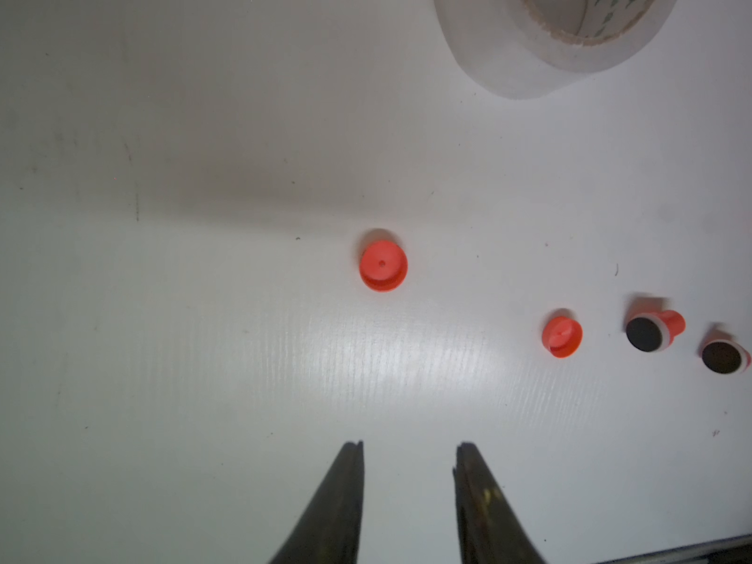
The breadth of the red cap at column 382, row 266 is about 27 millimeters.
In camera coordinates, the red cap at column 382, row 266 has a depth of 173 millimeters.
